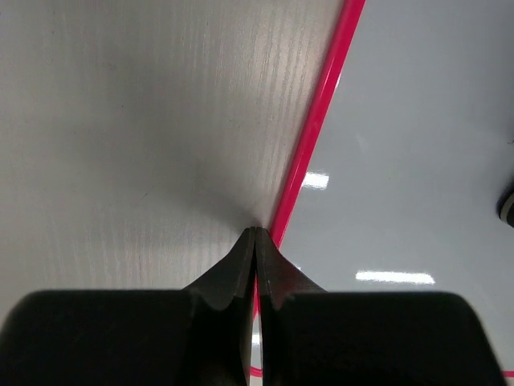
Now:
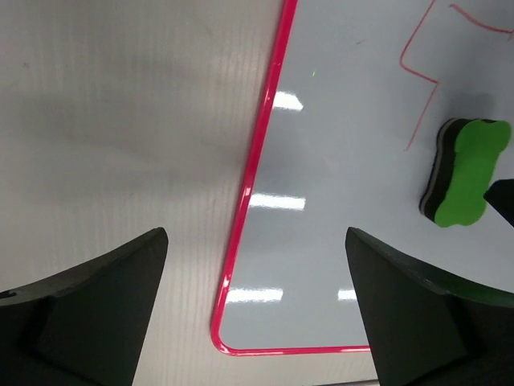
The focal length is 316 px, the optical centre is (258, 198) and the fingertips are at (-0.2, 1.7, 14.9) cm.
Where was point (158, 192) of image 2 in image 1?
[182, 190]
